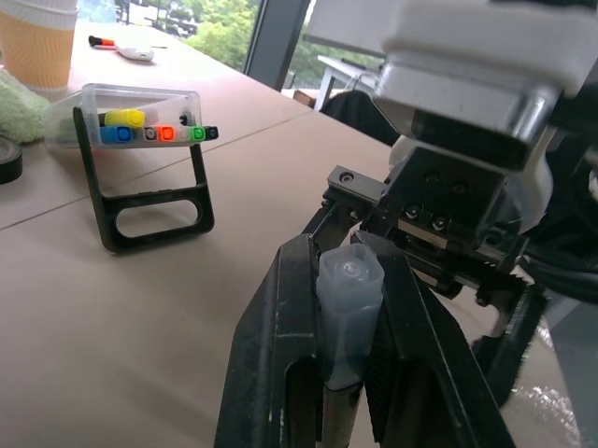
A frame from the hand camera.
### Need the camera-distance difference: the spot at 166,284 minus the spot at 411,215.
10.2 centimetres

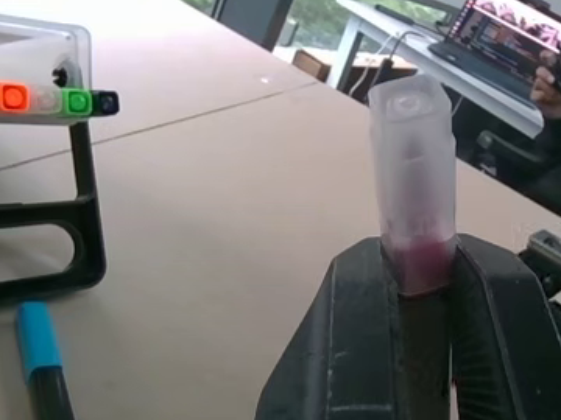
### Need the camera-distance difference: the spot at 183,243 minus the spot at 49,395.
10.8 centimetres

